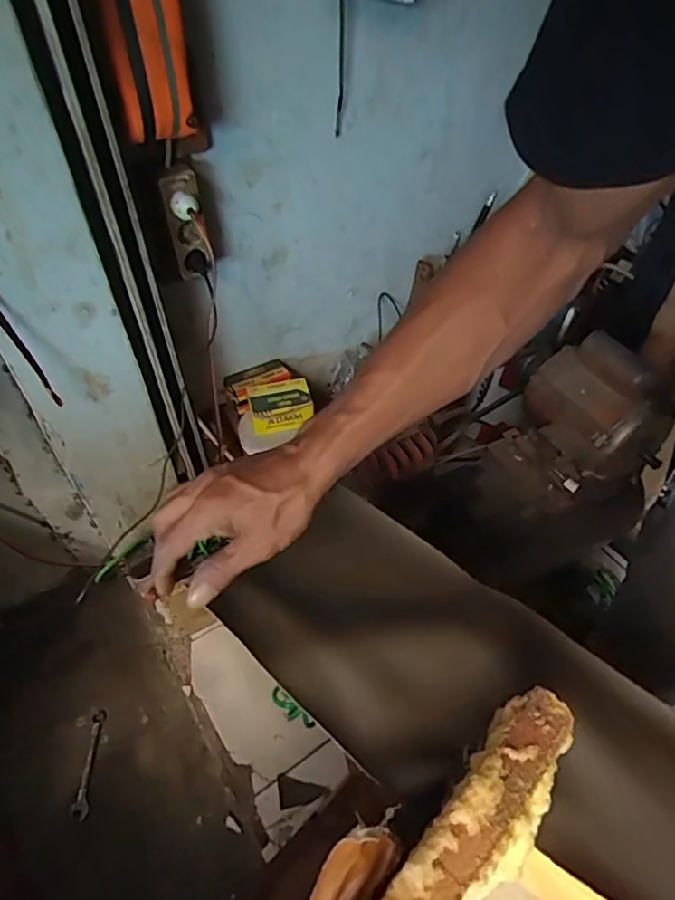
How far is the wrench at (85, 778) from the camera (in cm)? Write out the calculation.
Edges: (102, 709), (77, 821)
Physical span parallel to the image plane ~ 19.5 cm
Span in the image = sqrt((102 - 77)**2 + (821 - 709)**2) = 115 px
Focal length ~ 550 px
Depth = focal length * physical span / span in the image = 550 * 19.5 / 115 = 93.3 cm
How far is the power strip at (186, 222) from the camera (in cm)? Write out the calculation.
Edges: (174, 166), (199, 276)
Physical span parallel to the image plane ~ 16.1 cm
Span in the image = sqrt((199 - 174)**2 + (276 - 166)**2) = 113 px
Depth = focal length * physical span / span in the image = 550 * 16.1 / 113 = 78.4 cm
